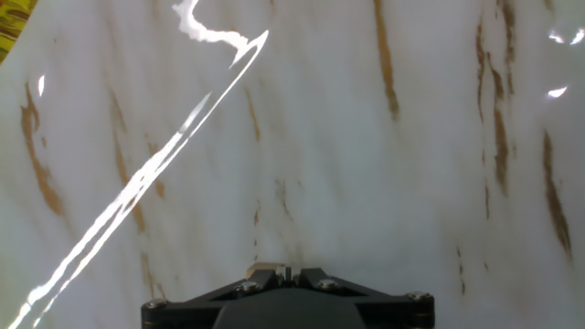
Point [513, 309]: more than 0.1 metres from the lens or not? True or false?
true
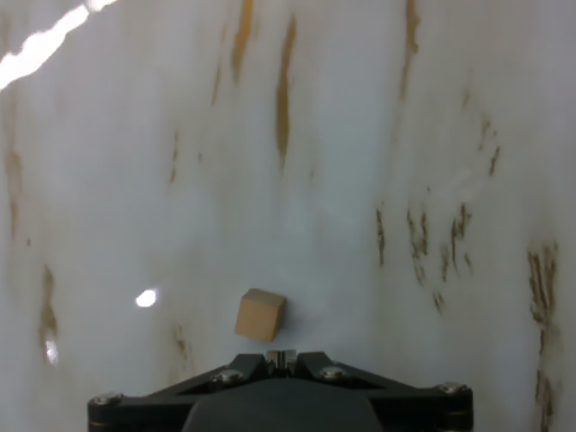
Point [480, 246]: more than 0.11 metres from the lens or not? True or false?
true
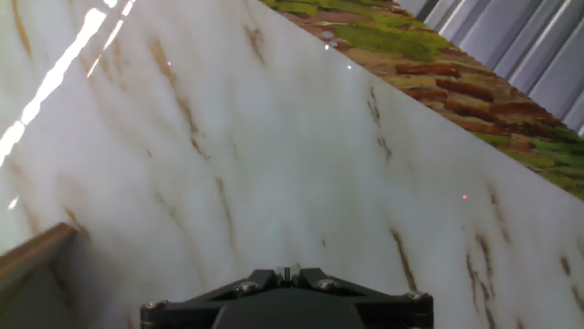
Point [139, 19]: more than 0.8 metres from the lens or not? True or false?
false
